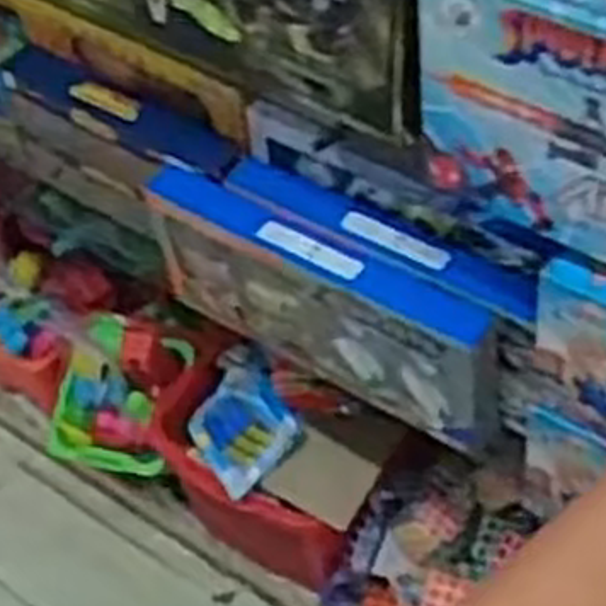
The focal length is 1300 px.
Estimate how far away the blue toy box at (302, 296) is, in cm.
118.0
